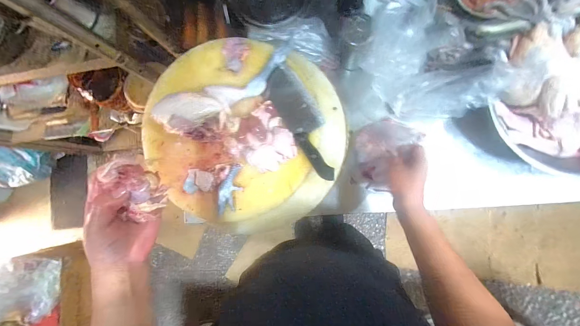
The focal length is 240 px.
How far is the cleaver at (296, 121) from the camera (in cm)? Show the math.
Endpoints: (270, 74), (334, 178)
True span ≈ 27.0 cm
Span in the image = √((334 - 270)² + (178 - 74)²) = 122 px
Distance = focal length × true span / span in the image = 240 × 27.0 / 122 = 53.1 cm
